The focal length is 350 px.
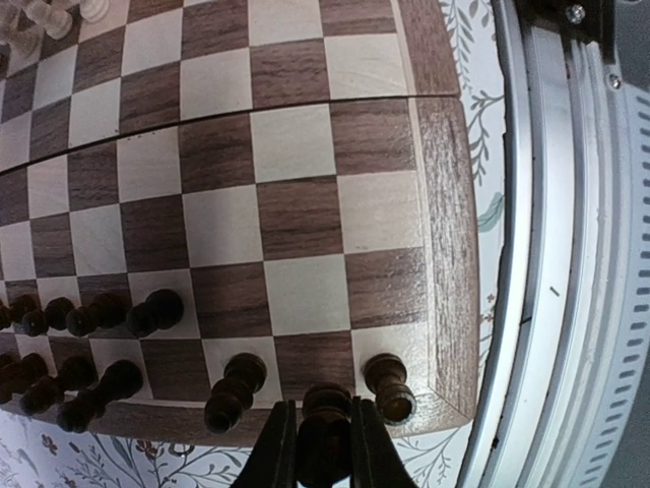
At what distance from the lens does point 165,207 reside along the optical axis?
129 millimetres

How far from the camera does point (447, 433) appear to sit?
158 millimetres

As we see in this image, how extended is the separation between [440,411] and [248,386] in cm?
8.4

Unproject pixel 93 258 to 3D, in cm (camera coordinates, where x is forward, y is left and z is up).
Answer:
(13.1, 10.2, -0.9)

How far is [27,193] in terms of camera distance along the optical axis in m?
0.130

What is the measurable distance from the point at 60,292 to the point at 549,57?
0.930ft

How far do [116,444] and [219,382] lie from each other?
13.5cm

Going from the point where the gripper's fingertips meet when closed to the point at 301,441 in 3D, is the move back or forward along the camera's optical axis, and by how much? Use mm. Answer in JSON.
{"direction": "back", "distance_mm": 19}

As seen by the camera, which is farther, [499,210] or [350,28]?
[499,210]

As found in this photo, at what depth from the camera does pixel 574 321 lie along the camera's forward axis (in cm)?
15.2

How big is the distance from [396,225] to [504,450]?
0.154 meters

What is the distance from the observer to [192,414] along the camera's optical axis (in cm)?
13.5

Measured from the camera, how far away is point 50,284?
0.133m

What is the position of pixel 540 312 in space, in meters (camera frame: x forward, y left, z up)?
(0.153, -0.114, -0.038)

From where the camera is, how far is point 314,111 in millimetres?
126

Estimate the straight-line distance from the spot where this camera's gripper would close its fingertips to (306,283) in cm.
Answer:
5.1

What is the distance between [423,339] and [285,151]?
0.090 m

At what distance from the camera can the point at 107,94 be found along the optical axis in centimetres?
12.7

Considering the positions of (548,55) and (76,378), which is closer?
(76,378)

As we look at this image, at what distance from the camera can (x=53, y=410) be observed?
0.449 feet

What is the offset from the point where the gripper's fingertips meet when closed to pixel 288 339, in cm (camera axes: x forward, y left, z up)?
(3.8, 1.3, 1.3)

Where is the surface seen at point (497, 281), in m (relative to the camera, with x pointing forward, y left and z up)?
(0.154, -0.085, -0.021)

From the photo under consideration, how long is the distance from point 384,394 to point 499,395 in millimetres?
97

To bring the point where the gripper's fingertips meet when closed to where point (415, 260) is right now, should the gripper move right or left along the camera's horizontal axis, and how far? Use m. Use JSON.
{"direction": "right", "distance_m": 0.035}

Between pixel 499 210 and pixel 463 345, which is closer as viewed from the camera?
pixel 463 345
